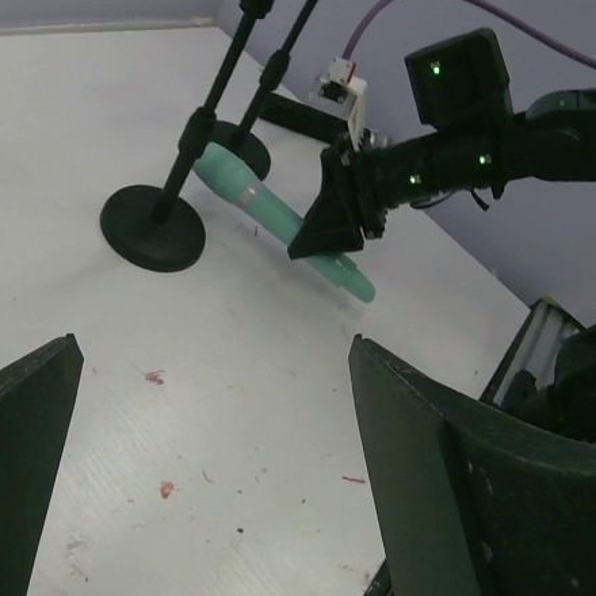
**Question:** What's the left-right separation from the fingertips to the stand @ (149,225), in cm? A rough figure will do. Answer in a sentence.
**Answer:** To be in line with the stand @ (149,225), the fingertips should slide 8 centimeters to the left.

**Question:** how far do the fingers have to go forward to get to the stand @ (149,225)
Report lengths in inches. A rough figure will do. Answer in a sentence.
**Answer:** Counting only the direction the gripper points, the stand @ (149,225) is ahead of the jaw tips by 12 inches.

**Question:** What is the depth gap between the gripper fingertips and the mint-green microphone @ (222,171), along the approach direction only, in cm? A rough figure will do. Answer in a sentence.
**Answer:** The approach depth from the fingertips to the mint-green microphone @ (222,171) is about 36 centimeters.

